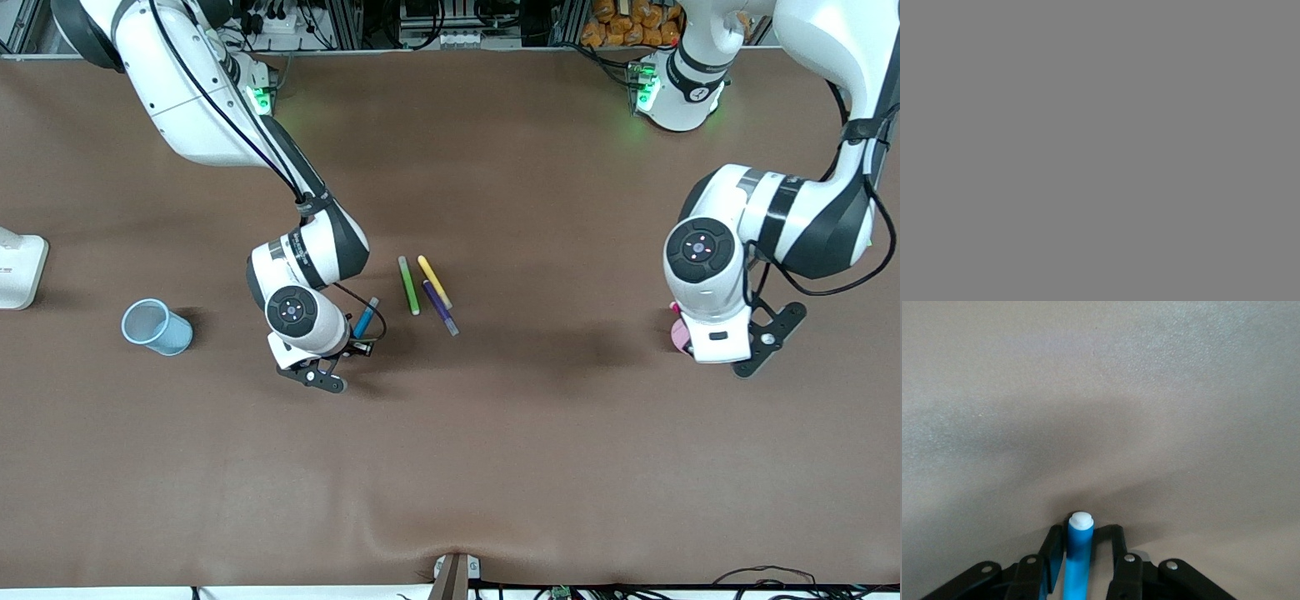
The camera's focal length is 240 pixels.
Q: Report the depth value at the blue marker at x=1078, y=547. Use meters.
A: 0.140 m.
Q: What is the distance between the point at x=933, y=394 and the blue marker at x=1078, y=547, measured point to point, in meters?
A: 0.119 m.
Q: Which is at a greater distance from the camera, the point at x=1272, y=521 or the point at x=1134, y=402?
A: The point at x=1272, y=521.
Q: What's the distance to the point at x=1036, y=319 from the camera position, in meters?
A: 0.126 m.
Q: What's the camera's distance to the point at x=933, y=394, in meters?
A: 0.132 m.
Q: Distance of the point at x=1115, y=425 from the lens, in meters?
A: 0.140 m.
